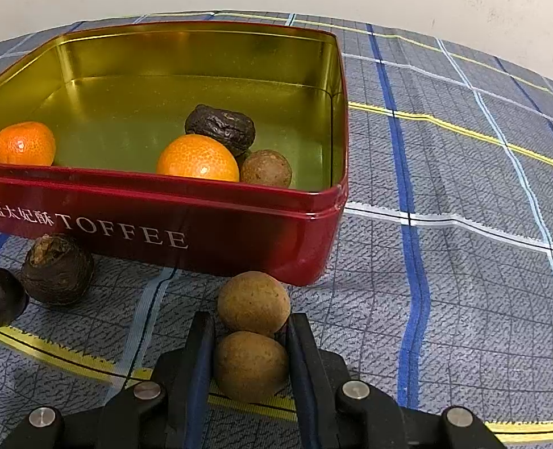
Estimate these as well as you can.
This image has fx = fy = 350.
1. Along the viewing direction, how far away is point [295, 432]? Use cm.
Approximately 10.4cm
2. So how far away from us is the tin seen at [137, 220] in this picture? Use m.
Approximately 0.123m
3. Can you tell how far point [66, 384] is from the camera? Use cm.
Approximately 10.4cm
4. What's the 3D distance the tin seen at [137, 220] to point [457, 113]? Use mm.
Approximately 270mm
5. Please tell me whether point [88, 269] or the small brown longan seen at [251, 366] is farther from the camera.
Point [88, 269]
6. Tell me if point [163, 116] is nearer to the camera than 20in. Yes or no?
Yes
